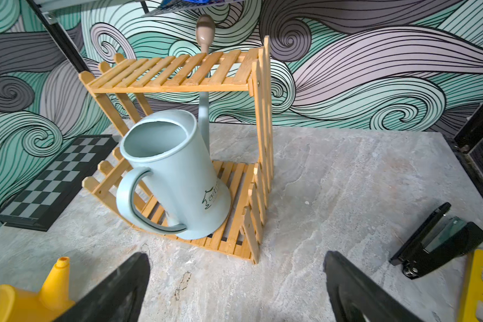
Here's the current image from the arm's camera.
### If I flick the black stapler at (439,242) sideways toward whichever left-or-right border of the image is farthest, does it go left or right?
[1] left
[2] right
1

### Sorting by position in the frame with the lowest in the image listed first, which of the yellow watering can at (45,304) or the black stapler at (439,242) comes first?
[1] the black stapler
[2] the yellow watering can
2

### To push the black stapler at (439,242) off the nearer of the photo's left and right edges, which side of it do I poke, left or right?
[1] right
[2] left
2

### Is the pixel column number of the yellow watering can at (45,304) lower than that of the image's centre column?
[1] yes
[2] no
1

